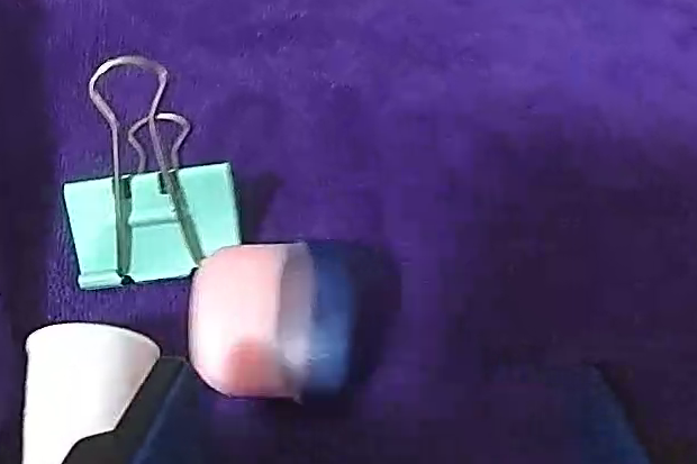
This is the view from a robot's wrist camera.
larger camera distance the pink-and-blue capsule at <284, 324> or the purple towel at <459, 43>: the purple towel
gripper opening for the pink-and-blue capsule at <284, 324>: 0.035 m
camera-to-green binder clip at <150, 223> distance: 0.156 m
